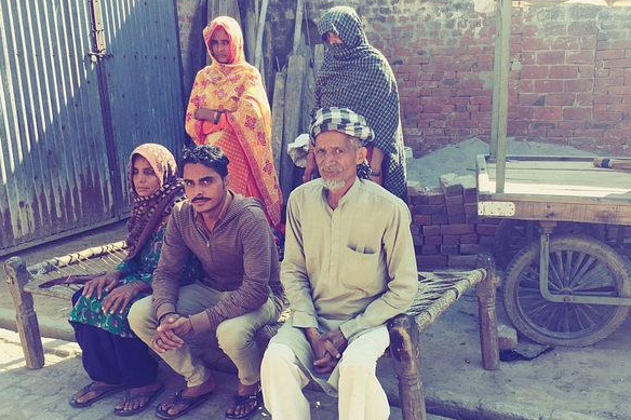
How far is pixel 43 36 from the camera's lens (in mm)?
5816

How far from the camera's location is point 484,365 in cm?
347

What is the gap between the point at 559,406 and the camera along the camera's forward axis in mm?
3030

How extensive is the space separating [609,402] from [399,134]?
2.11 m

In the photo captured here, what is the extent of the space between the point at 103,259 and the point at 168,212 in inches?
35.8

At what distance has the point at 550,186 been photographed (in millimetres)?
3824

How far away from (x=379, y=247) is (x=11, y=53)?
431cm

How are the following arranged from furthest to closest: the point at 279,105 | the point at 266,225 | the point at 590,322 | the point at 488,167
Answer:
the point at 279,105 > the point at 488,167 > the point at 590,322 > the point at 266,225

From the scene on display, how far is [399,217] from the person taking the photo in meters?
2.74

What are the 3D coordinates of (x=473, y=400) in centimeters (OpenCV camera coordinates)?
(79, 95, 309)

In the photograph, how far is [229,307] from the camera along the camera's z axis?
9.77ft

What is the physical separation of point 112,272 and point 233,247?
0.75 metres

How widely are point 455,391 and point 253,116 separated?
2.42 metres

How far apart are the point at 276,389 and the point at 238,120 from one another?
2.48 meters

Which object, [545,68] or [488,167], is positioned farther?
[545,68]

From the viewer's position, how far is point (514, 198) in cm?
351

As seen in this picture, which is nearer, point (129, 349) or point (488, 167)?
point (129, 349)

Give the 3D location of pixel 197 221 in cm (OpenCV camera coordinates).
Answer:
(-60, 6, 317)

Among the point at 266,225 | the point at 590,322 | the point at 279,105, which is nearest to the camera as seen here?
the point at 266,225

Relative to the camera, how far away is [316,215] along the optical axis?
2.82 metres

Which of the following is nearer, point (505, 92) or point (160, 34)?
point (505, 92)

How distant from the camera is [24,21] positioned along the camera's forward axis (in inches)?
221

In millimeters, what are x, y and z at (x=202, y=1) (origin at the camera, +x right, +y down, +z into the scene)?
(-1429, -2637, 7887)
